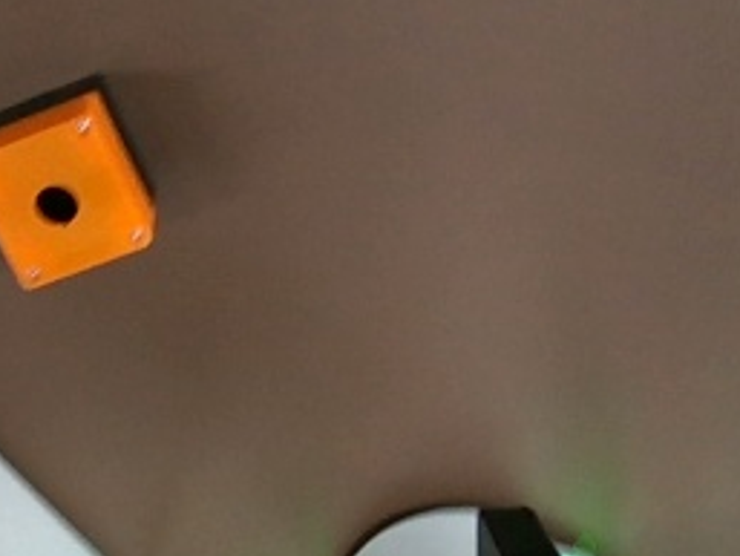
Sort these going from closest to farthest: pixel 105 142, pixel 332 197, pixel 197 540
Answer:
pixel 105 142 < pixel 332 197 < pixel 197 540

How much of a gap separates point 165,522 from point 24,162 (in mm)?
299

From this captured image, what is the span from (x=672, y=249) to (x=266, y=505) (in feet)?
0.982

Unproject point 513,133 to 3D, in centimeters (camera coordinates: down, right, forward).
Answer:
(-8.1, 7.8, 62.6)

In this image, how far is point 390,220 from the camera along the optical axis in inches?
25.38

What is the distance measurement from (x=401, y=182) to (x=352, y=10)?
0.348 ft

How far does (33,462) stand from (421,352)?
9.98 inches

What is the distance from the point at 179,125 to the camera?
0.599 metres

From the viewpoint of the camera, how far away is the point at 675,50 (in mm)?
612

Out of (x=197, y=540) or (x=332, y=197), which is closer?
(x=332, y=197)

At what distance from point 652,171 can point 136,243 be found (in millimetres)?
292

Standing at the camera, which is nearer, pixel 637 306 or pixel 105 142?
pixel 105 142

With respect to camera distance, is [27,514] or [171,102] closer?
[171,102]

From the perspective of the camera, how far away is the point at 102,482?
0.719 metres

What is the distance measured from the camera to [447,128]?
0.619m

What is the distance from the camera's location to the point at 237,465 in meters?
0.724

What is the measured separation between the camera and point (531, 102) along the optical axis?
0.617 m

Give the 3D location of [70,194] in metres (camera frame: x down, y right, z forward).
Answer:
(-0.042, -0.153, 0.558)

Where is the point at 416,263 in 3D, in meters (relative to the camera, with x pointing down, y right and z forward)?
(-0.010, 0.025, 0.662)

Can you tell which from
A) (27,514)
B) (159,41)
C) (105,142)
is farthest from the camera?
(27,514)

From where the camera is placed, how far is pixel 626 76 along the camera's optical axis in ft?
2.020

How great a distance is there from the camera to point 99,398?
686 mm

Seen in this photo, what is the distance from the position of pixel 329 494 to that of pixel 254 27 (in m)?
0.319
